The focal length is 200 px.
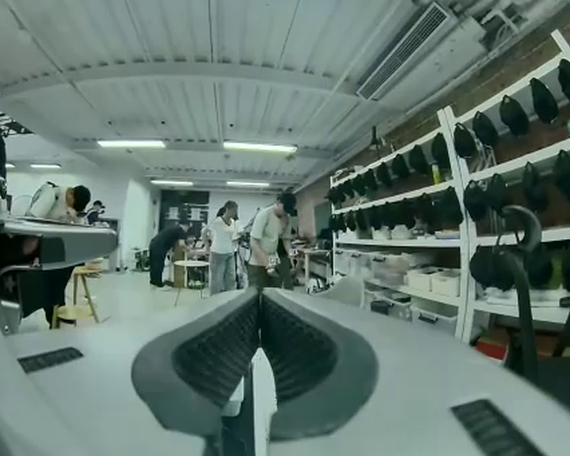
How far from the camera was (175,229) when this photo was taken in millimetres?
3645

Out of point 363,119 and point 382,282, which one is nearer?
point 382,282

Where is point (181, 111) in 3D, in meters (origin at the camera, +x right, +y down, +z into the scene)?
(-1.636, -1.813, 2.609)

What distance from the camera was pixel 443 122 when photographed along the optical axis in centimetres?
132.8

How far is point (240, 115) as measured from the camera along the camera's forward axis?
2.911 metres

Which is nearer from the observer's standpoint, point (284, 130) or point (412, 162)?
point (412, 162)

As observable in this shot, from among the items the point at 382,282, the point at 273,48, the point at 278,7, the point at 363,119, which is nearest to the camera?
the point at 278,7

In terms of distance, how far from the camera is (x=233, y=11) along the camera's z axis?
43.84 inches

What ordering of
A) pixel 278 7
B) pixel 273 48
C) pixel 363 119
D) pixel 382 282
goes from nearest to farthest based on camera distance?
pixel 278 7 < pixel 273 48 < pixel 382 282 < pixel 363 119

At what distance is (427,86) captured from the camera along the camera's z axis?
1.779 metres

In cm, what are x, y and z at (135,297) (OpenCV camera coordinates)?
(-242.2, 126.2, 286.4)

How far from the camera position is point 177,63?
1.596 metres

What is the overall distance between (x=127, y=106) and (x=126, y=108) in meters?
0.083

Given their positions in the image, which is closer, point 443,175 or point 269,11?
point 269,11

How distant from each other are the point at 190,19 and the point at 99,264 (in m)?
2.494

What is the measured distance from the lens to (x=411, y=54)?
1361 mm

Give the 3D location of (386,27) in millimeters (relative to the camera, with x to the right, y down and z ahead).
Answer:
(1063, -1860, 1298)

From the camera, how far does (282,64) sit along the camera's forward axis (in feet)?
6.114

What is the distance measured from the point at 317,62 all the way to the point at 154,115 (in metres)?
2.687

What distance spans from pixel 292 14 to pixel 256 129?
2.291 meters

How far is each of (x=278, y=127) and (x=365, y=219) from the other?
2228 millimetres

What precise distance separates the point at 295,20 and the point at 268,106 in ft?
4.821

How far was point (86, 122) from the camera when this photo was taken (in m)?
2.353
